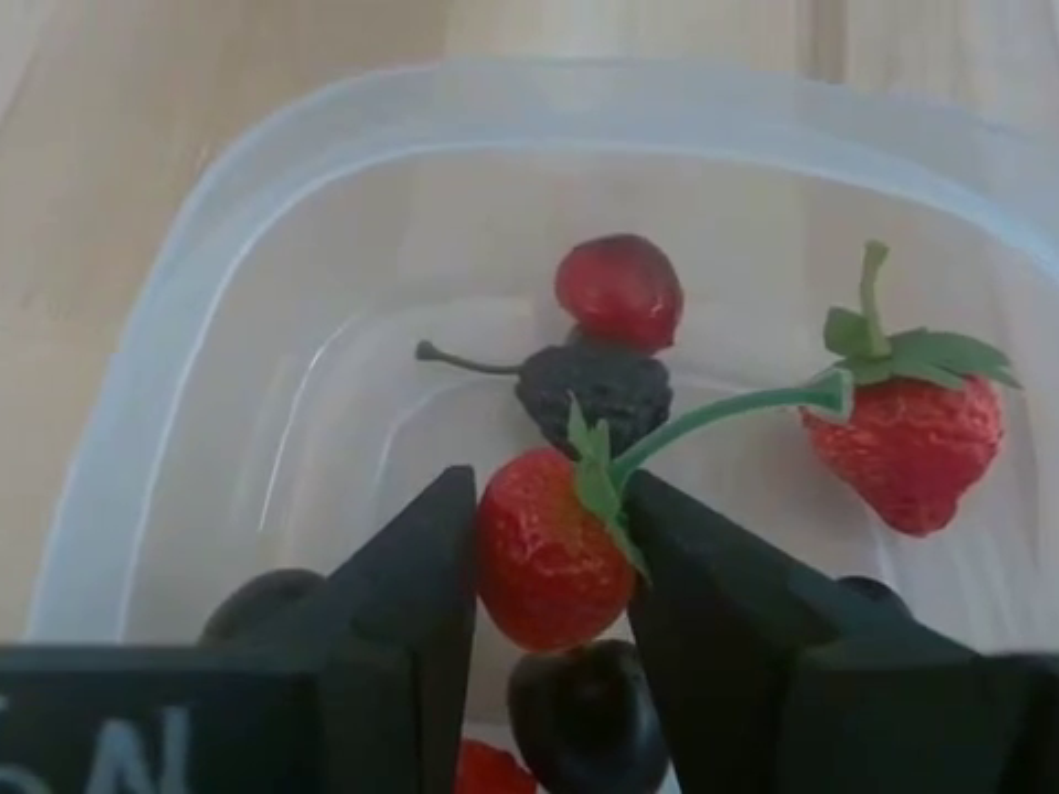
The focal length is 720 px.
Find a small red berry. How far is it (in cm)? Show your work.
Pixel: (618, 290)
Edges: (556, 271), (682, 304)
Size in pixels = √((682 − 556)² + (304 − 271)²) = 130 px
Physical size ≈ 2.4 cm
Depth = focal length × physical size / size in pixels = 720 × 2.4 / 130 = 13.3 cm
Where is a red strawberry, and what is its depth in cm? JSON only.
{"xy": [550, 548], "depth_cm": 9.2}
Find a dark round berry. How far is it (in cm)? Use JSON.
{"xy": [581, 700], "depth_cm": 10.0}
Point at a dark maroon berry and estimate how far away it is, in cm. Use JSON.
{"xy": [596, 391], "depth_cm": 11.8}
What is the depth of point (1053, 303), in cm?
16.6
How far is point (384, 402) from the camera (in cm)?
14.4
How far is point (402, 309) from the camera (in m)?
0.151
